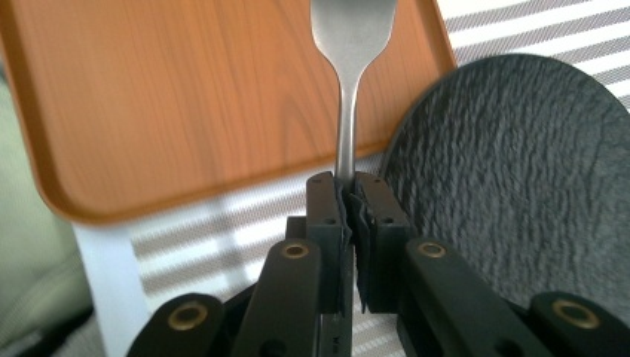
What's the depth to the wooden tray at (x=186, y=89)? approximately 204 mm
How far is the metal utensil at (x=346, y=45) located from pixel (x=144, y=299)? approximately 185 mm
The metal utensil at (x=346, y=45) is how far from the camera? approximately 95 mm
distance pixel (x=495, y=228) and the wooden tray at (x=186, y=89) approximately 222 mm
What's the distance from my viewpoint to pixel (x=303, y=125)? approximately 213 mm
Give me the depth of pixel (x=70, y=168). approximately 190 mm
